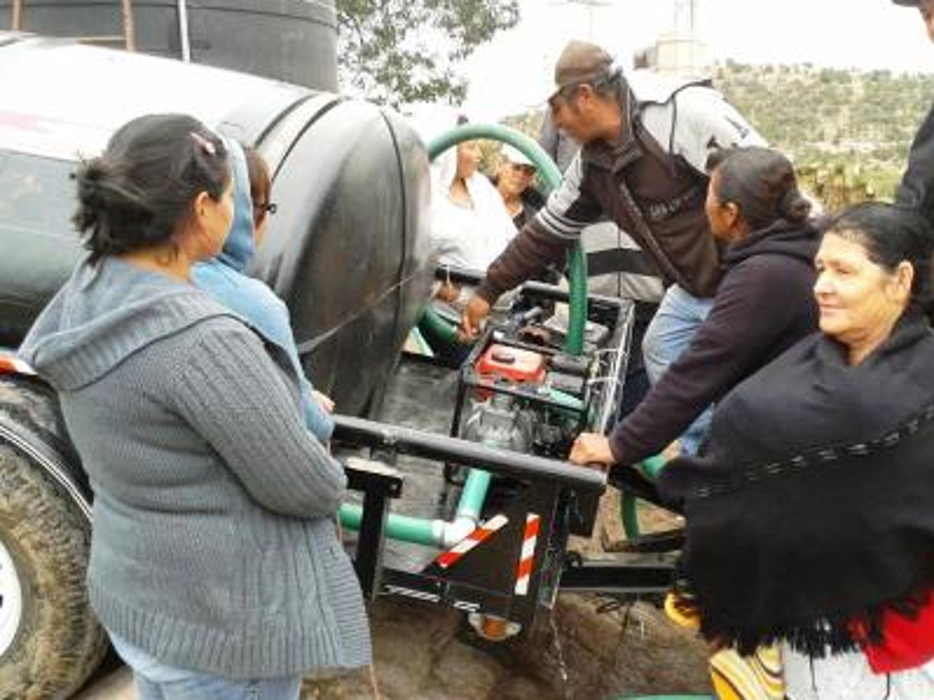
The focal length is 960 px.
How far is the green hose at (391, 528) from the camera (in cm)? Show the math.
Opposite edges: (339, 515), (438, 535)
Actual size: about 26.4 cm
Size in the image = sqrt((438 - 339)^2 + (535 - 515)^2) = 101 px
Distance = focal length * actual size / size in the image = 960 * 26.4 / 101 = 250.9 cm
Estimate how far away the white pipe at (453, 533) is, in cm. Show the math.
Opposite edges: (438, 534), (476, 525)
Actual size: about 10.1 cm
Size in the image = sqrt((476 - 438)^2 + (534 - 525)^2) = 39 px
Distance = focal length * actual size / size in the image = 960 * 10.1 / 39 = 248.6 cm
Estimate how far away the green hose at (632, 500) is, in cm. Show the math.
Opposite edges: (654, 457), (627, 540)
Actual size: about 34.8 cm
Size in the image = sqrt((654 - 627)^2 + (540 - 457)^2) = 87 px
Distance = focal length * actual size / size in the image = 960 * 34.8 / 87 = 384.0 cm
